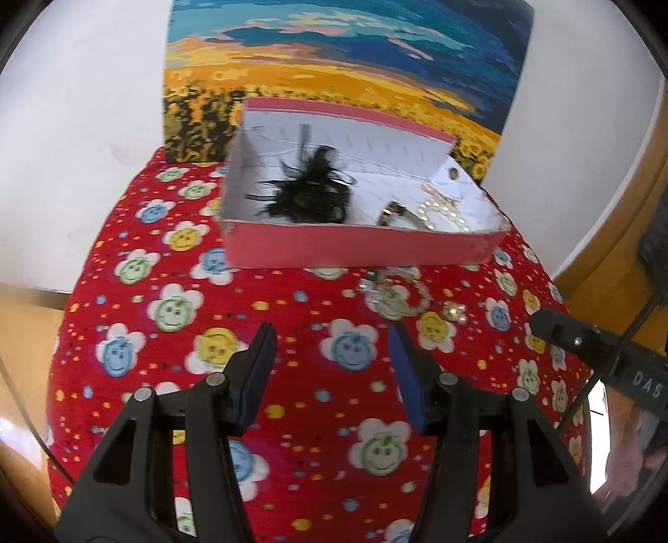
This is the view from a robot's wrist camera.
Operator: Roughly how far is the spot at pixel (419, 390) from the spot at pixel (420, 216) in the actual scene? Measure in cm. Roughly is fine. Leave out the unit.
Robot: 24
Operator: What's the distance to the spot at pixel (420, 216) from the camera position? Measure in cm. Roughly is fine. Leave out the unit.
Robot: 27
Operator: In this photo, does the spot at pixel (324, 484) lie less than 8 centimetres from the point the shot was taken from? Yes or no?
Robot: No.
